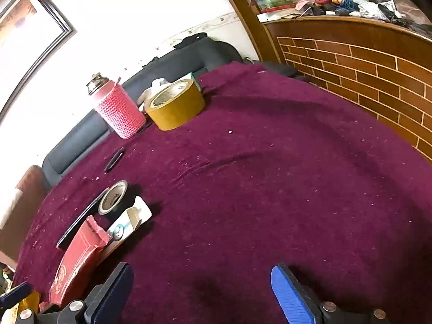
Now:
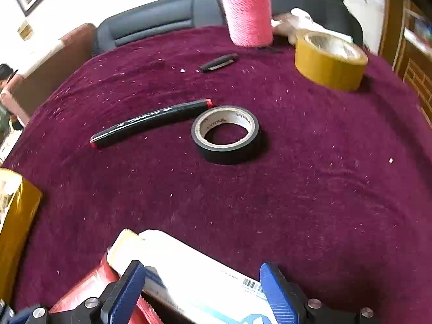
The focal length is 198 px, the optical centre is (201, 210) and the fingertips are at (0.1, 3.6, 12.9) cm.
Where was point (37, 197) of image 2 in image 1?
[37, 296]
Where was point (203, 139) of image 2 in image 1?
[103, 210]
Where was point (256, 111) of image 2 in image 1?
[134, 177]
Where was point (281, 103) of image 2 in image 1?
[148, 161]
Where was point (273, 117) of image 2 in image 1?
[144, 173]
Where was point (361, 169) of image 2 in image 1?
[203, 157]
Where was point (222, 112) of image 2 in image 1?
[112, 190]
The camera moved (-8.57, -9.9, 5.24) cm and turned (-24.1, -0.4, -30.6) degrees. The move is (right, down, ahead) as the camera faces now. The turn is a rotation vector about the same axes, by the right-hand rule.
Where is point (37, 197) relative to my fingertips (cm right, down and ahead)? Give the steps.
In image 1: (37, 296)
Lens distortion: large, but it mostly cancels out here
With the camera's turn undone = (37, 296) rotated by (24.1, 0.4, 30.6) degrees = (40, 119)
Parallax in y = 119 − 197 = -78 px
Pixels from centre = 119 − 210 = -91 px
Depth = (focal length × move down − pixels from centre × move ahead) ÷ parallax = (198 × (-9.9) − (-91) × 5.24) ÷ (-78) = (-1960.2 − (-476.84)) ÷ (-78) = -1483.36 ÷ (-78) = 19.0 cm
Right of the camera ≈ -21.3 cm
Down from the camera ≈ -1.7 cm
From the fingertips = (right, down, depth) − fingertips = (-21.3, -1.7, 19.0) − (0.1, 3.6, 12.9) = (-21.4, -5.3, 6.1) cm
Between the fingers? no
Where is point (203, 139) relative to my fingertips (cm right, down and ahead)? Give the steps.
In image 1: (103, 210)
Lens distortion: too large to triangulate
Depth ≈ 15.0 cm
Right of the camera ≈ 0.1 cm
Down from the camera ≈ -5.7 cm
From the fingertips = (right, down, depth) − fingertips = (0.1, -5.7, 15.0) − (0.1, 3.6, 12.9) = (0.0, -9.3, 2.1) cm
Between the fingers? no
